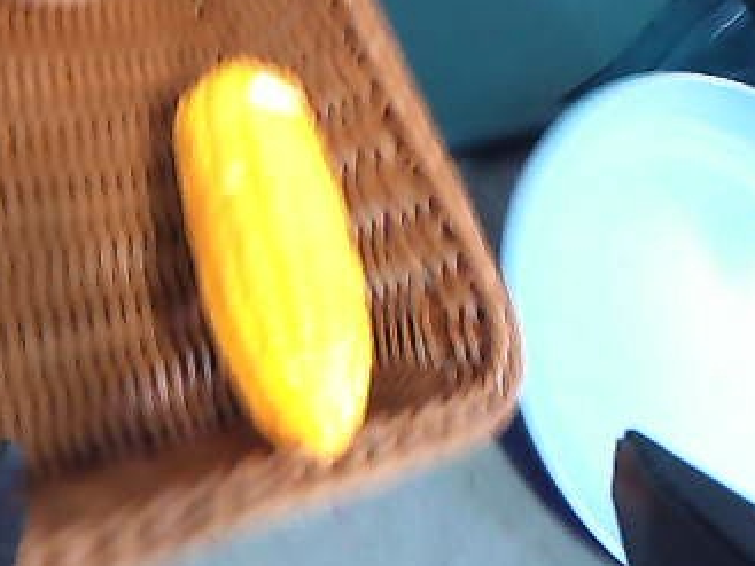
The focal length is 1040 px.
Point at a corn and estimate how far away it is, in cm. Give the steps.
Location: (283, 280)
Edge pixels: (201, 282), (351, 240)
Span in pixels = sqrt((351 - 201)^2 + (282 - 240)^2) = 156 px
Actual span: about 4.3 cm
Depth = focal length * actual span / span in pixels = 1040 * 4.3 / 156 = 28.7 cm
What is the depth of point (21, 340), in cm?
30.6
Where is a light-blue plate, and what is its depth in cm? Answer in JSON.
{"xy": [696, 315], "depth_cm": 43.4}
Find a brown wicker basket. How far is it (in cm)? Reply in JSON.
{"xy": [67, 349], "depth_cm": 31.0}
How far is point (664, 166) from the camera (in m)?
0.459
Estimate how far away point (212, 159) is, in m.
0.305
